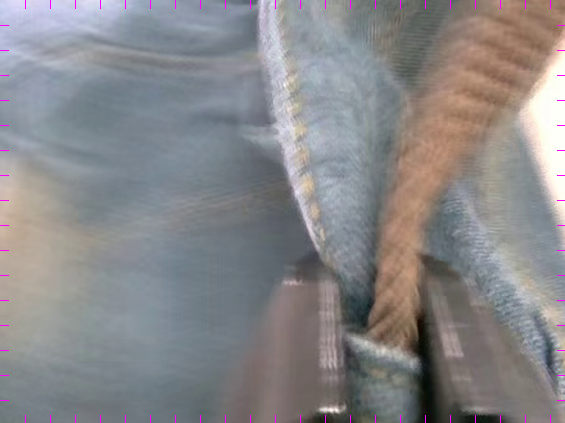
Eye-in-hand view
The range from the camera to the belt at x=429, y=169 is 8.9 cm.
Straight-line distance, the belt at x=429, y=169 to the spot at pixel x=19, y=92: 17.0 cm.
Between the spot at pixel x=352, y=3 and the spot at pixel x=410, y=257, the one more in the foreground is the spot at pixel x=410, y=257.
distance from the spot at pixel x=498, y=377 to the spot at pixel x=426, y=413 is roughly 1.1 cm
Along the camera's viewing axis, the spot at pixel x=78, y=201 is 16.5 cm out.
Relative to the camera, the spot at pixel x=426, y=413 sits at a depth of 6.4 cm.
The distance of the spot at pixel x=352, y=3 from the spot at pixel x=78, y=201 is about 10.1 cm.
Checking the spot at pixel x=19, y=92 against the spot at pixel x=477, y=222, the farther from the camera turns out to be the spot at pixel x=19, y=92.
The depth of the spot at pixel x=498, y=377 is 5.8 cm.
